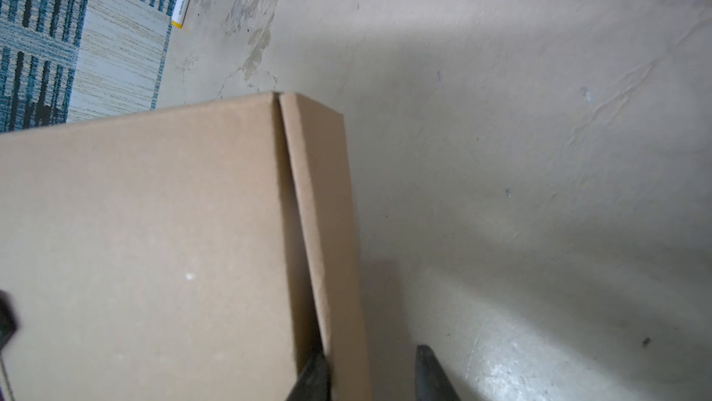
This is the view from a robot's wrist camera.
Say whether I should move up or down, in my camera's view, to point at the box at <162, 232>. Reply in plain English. Up from the camera's view.
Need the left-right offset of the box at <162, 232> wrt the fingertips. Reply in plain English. From here, 67 millimetres left.
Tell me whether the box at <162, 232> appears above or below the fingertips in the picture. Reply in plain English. The box at <162, 232> appears above the fingertips in the picture.
